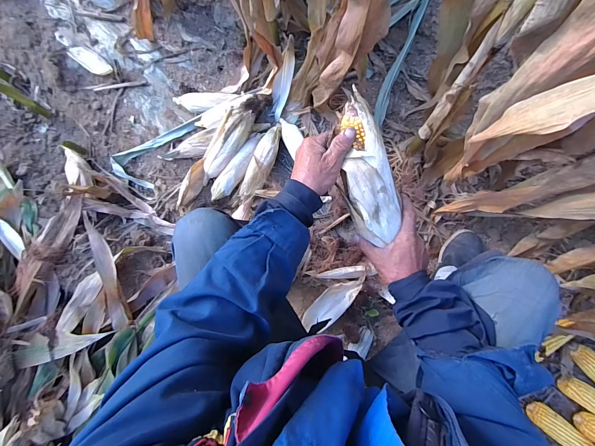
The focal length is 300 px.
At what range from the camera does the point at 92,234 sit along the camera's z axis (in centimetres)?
83.6

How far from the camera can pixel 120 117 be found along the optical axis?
43.19 inches

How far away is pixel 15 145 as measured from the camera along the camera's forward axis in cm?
108.2

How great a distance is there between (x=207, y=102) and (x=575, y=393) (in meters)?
1.37

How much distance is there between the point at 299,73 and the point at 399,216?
609 mm

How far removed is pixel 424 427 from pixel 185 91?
1.18 metres

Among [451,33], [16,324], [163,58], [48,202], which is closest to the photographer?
[451,33]

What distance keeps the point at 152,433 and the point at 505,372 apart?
0.42 meters

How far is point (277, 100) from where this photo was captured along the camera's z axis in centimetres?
97.6

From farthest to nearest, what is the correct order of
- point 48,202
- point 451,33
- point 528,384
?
point 48,202 > point 451,33 > point 528,384

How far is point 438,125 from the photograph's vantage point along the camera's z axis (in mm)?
639

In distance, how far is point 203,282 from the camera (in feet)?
1.27

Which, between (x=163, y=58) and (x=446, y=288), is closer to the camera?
(x=446, y=288)

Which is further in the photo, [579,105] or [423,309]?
[423,309]

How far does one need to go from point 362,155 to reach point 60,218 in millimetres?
979

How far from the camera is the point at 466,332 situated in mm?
420

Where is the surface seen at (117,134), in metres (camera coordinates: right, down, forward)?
(-0.647, -0.318, 1.082)

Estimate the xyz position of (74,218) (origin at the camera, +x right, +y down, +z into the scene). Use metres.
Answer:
(-0.702, -0.014, 0.944)

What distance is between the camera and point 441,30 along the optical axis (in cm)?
57.4

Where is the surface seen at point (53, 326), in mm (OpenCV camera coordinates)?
(-679, 289, 835)

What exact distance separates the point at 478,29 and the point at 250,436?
62.6 centimetres

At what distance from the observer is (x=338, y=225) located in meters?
0.93
